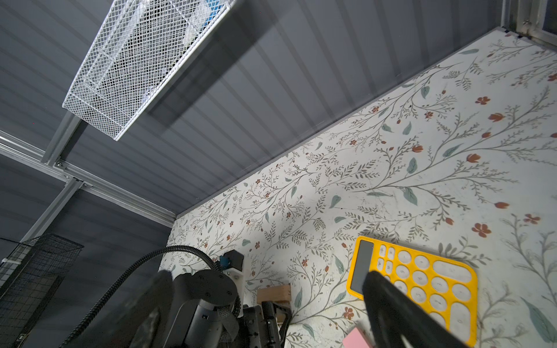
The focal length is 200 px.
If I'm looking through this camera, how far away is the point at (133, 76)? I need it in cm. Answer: Looks like 36.2 centimeters.
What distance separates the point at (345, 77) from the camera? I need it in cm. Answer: Roughly 47.1 centimeters.
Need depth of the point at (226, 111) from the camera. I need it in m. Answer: It's about 0.538 meters away.
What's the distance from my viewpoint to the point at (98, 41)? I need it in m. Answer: The depth is 0.315 meters.
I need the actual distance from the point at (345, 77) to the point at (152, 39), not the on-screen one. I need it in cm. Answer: Around 41.6 centimeters.
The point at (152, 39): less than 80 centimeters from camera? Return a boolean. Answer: True
